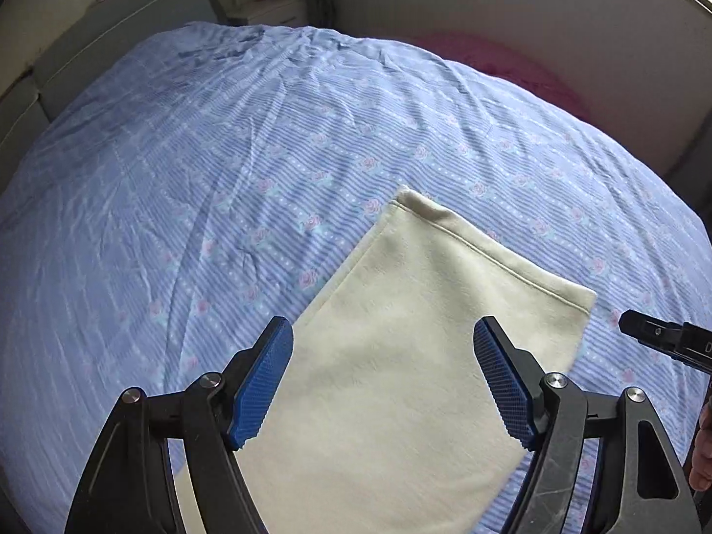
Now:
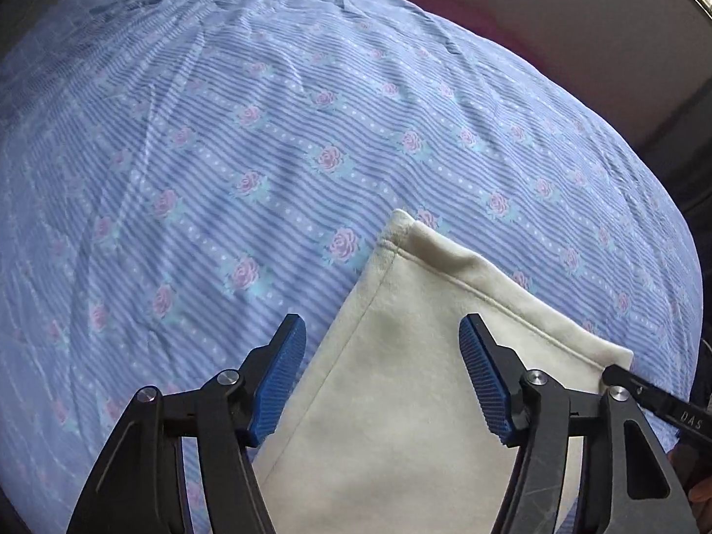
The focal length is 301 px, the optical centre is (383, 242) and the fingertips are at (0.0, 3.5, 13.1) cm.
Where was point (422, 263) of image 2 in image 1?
[414, 213]
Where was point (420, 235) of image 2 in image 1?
[412, 196]
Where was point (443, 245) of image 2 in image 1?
[426, 202]
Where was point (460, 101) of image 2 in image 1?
[461, 126]
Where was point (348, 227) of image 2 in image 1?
[376, 198]
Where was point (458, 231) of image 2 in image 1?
[447, 204]
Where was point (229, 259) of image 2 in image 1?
[304, 214]
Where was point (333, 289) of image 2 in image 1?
[362, 228]
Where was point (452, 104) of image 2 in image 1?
[455, 129]
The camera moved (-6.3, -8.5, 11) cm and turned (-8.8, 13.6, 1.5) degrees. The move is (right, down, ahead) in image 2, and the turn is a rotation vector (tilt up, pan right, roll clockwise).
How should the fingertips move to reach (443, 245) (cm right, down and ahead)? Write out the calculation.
Match in image 1: (426, 202)
Lens distortion: small
With the camera's turn undone = (426, 202) rotated by (8.8, -13.6, -1.5) degrees = (353, 154)
Parallax in y = 154 - 245 = -91 px
Pixels from centre = 154 - 242 = -88 px
Depth = (focal length * move down - pixels from centre * move ahead) / parallax = (301 * (-8.5) - (-88) * 11) / (-91) = (-2558.5 - (-968)) / (-91) = -1590.5 / (-91) = 17.5 cm
Right of the camera = (x - centre x) * depth / focal length = (443 - 383) * 17.5 / 301 = 3.5 cm
Down from the camera = (y - centre y) * depth / focal length = (245 - 242) * 17.5 / 301 = 0.2 cm
Offset = (right, down, depth) - fingertips = (3.5, 0.2, 17.5) - (0.0, 3.5, 13.1) = (3.5, -3.3, 4.4) cm
Would closing now pinch that exact spot? no
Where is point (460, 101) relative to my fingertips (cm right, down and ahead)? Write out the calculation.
Match in image 1: (461, 126)
Lens distortion: significant, but it mostly cancels in the depth
With the camera's turn undone = (461, 126) rotated by (8.8, -13.6, -1.5) degrees = (387, 73)
Parallax in x = 387 - 460 = -73 px
Pixels from centre = 387 - 383 = 4 px
Depth = (focal length * move right - pixels from centre * move ahead) / parallax = (301 * (-6.3) - 4 * 11) / (-73) = (-1896.3 - 44) / (-73) = -1940.3 / (-73) = 26.6 cm
Right of the camera ~ 7.6 cm
Down from the camera ~ -13.9 cm
Offset = (right, down, depth) - fingertips = (7.6, -13.9, 26.6) - (0.0, 3.5, 13.1) = (7.6, -17.4, 13.5) cm
Would closing now pinch that exact spot? no
